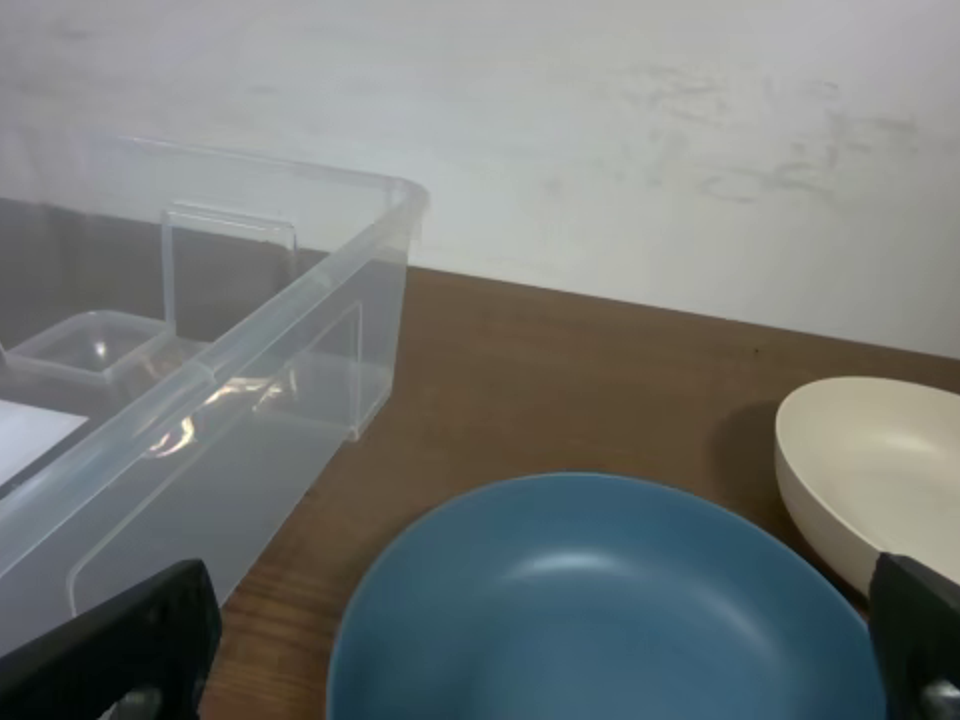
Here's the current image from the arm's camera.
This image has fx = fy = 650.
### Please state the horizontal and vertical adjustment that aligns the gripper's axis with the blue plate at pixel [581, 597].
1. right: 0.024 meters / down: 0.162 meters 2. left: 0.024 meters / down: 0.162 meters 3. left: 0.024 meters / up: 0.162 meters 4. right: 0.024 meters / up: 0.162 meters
1

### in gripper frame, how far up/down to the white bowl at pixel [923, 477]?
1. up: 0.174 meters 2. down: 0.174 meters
2

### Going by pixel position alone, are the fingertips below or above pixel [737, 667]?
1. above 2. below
1

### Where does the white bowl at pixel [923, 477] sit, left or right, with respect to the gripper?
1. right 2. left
1

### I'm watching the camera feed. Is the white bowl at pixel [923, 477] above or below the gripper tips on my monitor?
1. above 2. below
1

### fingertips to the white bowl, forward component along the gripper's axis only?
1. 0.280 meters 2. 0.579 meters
1

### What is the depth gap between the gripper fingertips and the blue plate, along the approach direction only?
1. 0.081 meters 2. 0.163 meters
2

